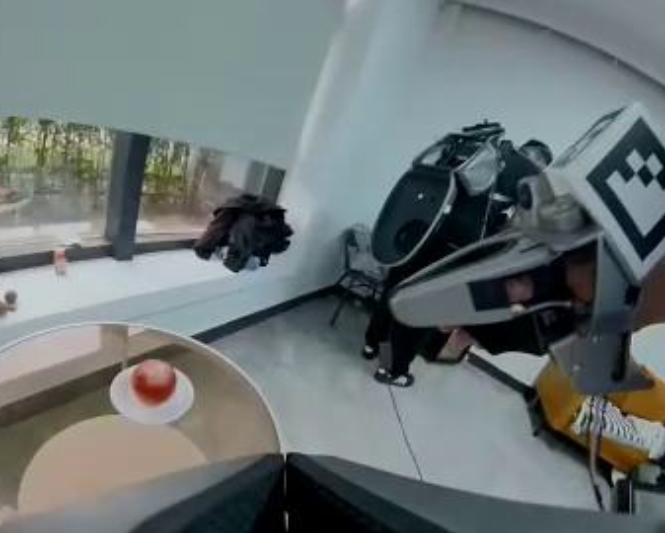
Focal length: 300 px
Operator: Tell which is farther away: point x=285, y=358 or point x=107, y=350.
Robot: Point x=285, y=358.
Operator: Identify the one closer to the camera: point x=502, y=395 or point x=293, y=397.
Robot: Point x=293, y=397 is the nearer one.
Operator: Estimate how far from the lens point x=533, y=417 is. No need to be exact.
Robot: About 2.1m from the camera.
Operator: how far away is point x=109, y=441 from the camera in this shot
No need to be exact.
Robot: The depth is 0.4m.
